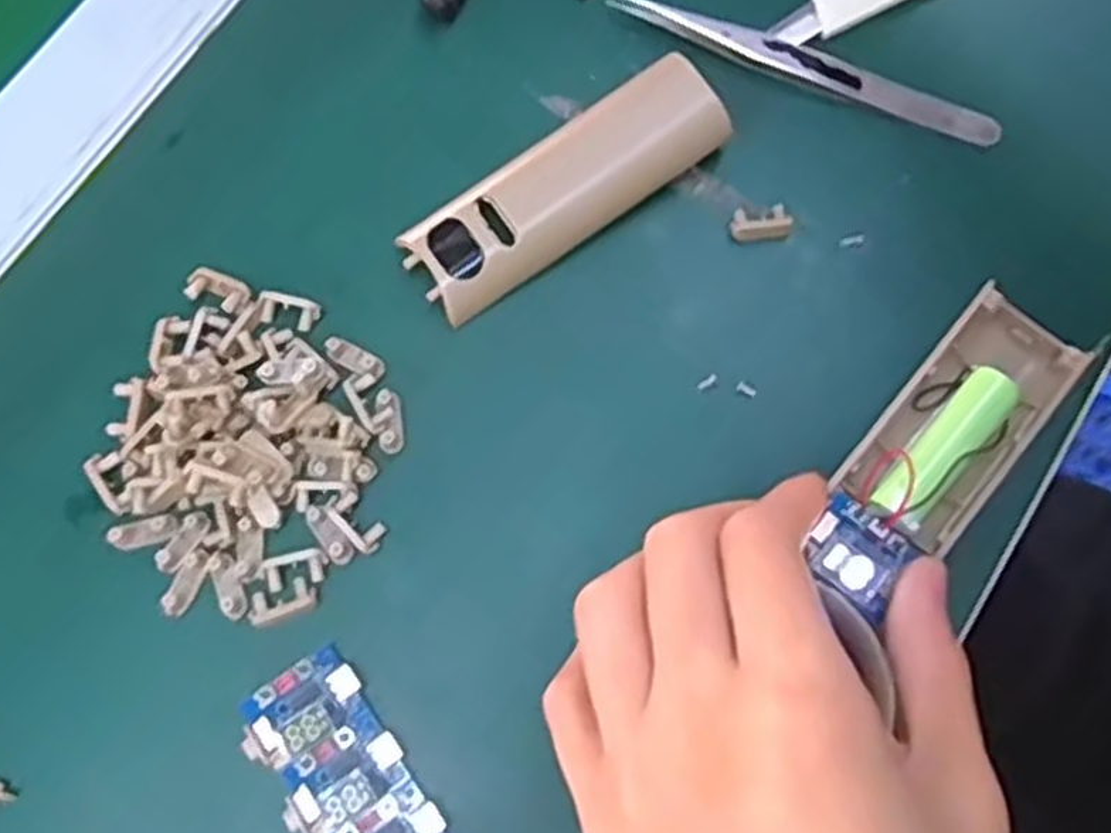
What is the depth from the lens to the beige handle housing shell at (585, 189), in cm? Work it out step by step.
Opposite edges: (427, 294), (719, 96)
Physical span across the view ≈ 10.8 cm
Span in pixels = √((719 - 427)² + (294 - 96)²) = 353 px
Focal length ≈ 1030 px
Distance from the camera = focal length × physical span / span in pixels = 1030 × 10.8 / 353 = 31.5 cm
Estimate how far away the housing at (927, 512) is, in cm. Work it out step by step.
Opposite edges: (1021, 310), (841, 644)
Physical span across the view ≈ 9.9 cm
Span in pixels = √((1021 - 841)² + (644 - 310)²) = 379 px
Distance from the camera = focal length × physical span / span in pixels = 1030 × 9.9 / 379 = 26.9 cm
